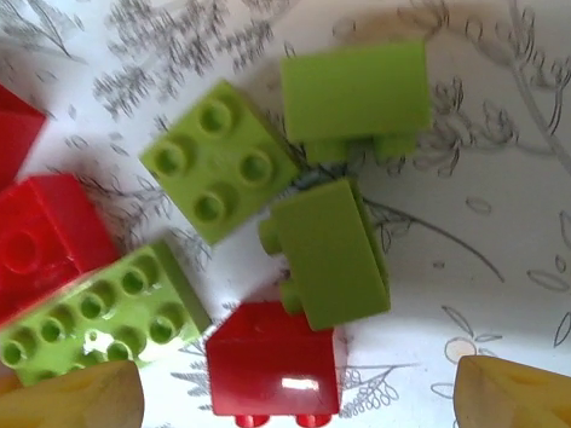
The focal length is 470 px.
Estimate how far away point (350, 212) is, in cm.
10.5
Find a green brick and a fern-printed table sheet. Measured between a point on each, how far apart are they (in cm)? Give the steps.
Green brick: at (220, 163), depth ≈ 12.1 cm
Fern-printed table sheet: at (526, 225), depth ≈ 12.8 cm
Offset across the image ≈ 8.4 cm
Depth offset = 12.8 − 12.1 = 0.7 cm
Total distance = √(offset across the image² + depth offset²) = √(8.4² + 0.7²) = 8.4 cm
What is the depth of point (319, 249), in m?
0.107
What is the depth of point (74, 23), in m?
0.146
